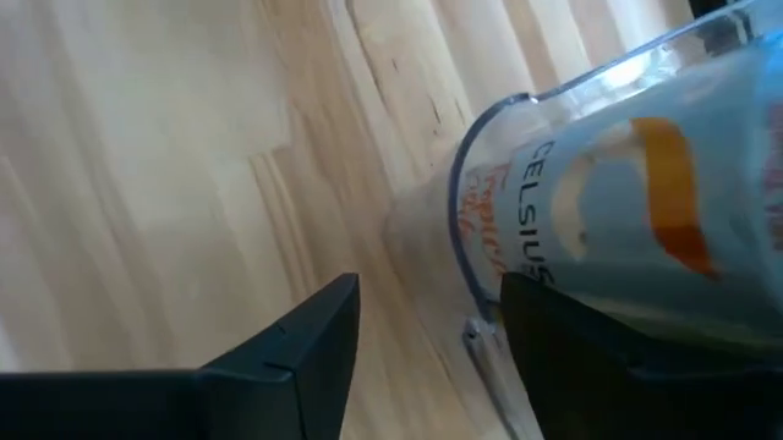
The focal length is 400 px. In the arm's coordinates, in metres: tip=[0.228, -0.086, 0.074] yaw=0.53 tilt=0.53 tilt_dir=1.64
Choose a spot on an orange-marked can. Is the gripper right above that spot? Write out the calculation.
Orange-marked can: at (612, 208)
Going straight down, the gripper lands at: (375, 278)
Error right in the picture: about 0.023 m
Error up in the picture: about 0.018 m
Picture right, in the arm's axes = (cos(yaw), sin(yaw)) = (cos(0.53), sin(0.53)) = (0.863, 0.506)
Picture up, in the arm's axes = (-sin(yaw), cos(yaw)) = (-0.506, 0.863)
Move = error right * picture right + error up * picture up = 0.023 * (0.863, 0.506) + 0.018 * (-0.506, 0.863) = (0.011, 0.027) m
New position = tip + move = (0.228, -0.086) + (0.011, 0.027) = (0.239, -0.059) m
Distance to move = sqrt(0.011^2 + 0.027^2) = 0.029 m
Lined up (within 0.02 m)? 0.029 >= 0.02, so no
